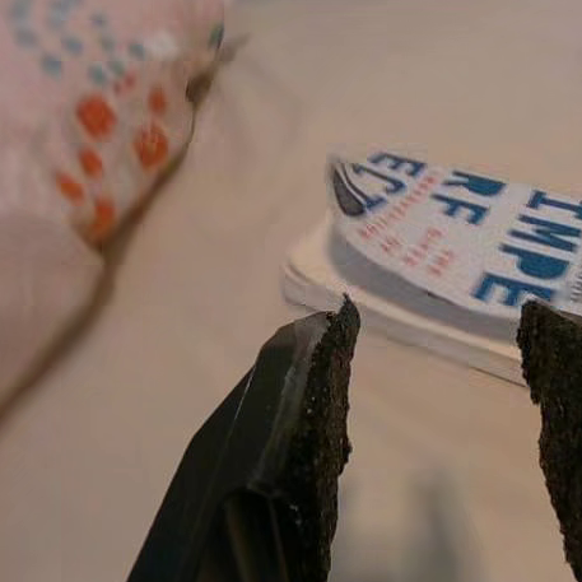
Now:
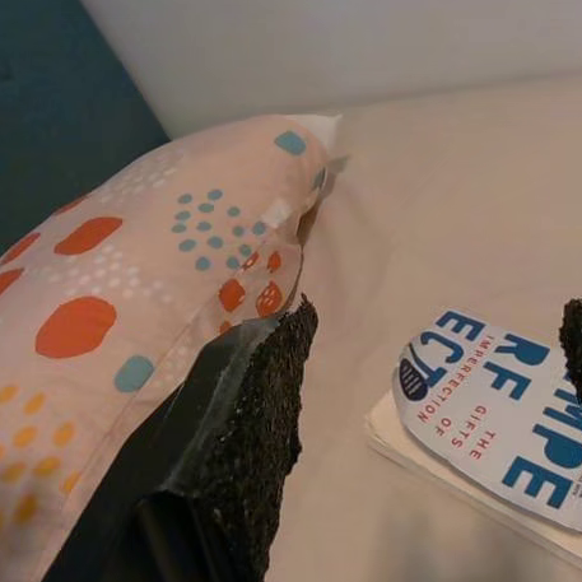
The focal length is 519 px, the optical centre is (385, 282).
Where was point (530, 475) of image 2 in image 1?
[502, 287]
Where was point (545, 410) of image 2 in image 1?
[510, 232]
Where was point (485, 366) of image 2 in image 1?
[432, 197]
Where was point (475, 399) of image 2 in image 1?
[425, 223]
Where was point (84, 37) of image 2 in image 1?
out of view
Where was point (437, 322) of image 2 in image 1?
[369, 159]
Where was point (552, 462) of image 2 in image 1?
[526, 275]
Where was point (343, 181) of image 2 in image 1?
[244, 54]
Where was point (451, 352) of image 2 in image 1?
[390, 184]
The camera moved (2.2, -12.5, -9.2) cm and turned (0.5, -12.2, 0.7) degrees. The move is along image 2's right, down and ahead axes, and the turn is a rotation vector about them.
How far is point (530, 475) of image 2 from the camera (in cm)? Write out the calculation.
In image 1: (502, 287)
Lens distortion: small
Without the rotation = (502, 287) rotated by (-0.5, 12.2, -0.7) degrees = (626, 290)
Disparity in y = 290 - 475 = -185 px
Pixels from centre = 290 - 282 = 8 px
Depth = (focal length * move down - pixels from centre * move ahead) / disparity = (519 * (-12.5) - 8 * (-9.2)) / (-185) = (-6487.5 - (-73.6)) / (-185) = -6413.9 / (-185) = 34.7 cm
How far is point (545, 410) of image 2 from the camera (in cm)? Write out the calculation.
In image 1: (510, 232)
Lens distortion: small
Without the rotation = (510, 232) rotated by (-0.5, 12.2, -0.7) degrees = (634, 230)
Disparity in y = 230 - 410 = -180 px
Pixels from centre = 230 - 282 = -52 px
Depth = (focal length * move down - pixels from centre * move ahead) / disparity = (519 * (-12.5) - (-52) * (-9.2)) / (-180) = (-6487.5 - 478.4) / (-180) = -6965.9 / (-180) = 38.7 cm
